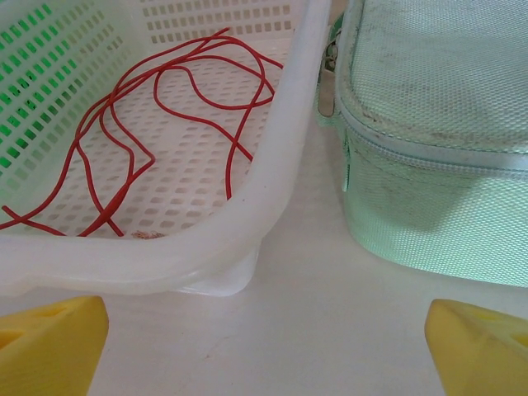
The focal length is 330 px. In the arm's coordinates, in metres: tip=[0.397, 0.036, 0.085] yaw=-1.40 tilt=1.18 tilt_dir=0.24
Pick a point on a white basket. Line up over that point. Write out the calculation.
White basket: pixel (247, 223)
Going straight down, the gripper lands at: (293, 372)
Offset right in the image ~ 0.000 m
Offset up in the image ~ 0.015 m
Image right, in the arm's axes = (cos(yaw), sin(yaw)) = (cos(-1.40), sin(-1.40)) = (0.170, -0.985)
Image up, in the arm's axes = (-sin(yaw), cos(yaw)) = (0.985, 0.170)
Move = offset right * image right + offset up * image up = 0.000 * (0.170, -0.985) + 0.015 * (0.985, 0.170) = (0.015, 0.003) m
Goal = tip + move = (0.397, 0.036) + (0.015, 0.003) = (0.412, 0.039) m
Distance to move = sqrt(0.015**2 + 0.003**2) = 0.015 m
Already lined up (within 0.02 m)? 0.015 < 0.02, so yes
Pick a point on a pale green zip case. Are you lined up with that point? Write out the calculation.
Pale green zip case: pixel (437, 124)
Going straight down, the gripper lands at: (293, 372)
Offset right in the image ~ 0.061 m
Offset up in the image ~ 0.052 m
Image right, in the arm's axes = (cos(yaw), sin(yaw)) = (cos(-1.40), sin(-1.40)) = (0.170, -0.985)
Image up, in the arm's axes = (-sin(yaw), cos(yaw)) = (0.985, 0.170)
Move = offset right * image right + offset up * image up = 0.061 * (0.170, -0.985) + 0.052 * (0.985, 0.170) = (0.062, -0.051) m
Goal = tip + move = (0.397, 0.036) + (0.062, -0.051) = (0.459, -0.015) m
Distance to move = sqrt(0.062**2 + (-0.051)**2) = 0.080 m
Lined up (within 0.02 m)? 0.080 >= 0.02, so no
